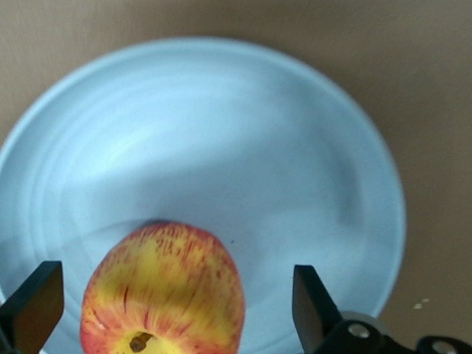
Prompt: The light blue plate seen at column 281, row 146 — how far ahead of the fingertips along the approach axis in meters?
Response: 0.035 metres

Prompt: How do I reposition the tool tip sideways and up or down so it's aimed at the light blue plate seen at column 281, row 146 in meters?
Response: 0.049 metres right, 0.056 metres up

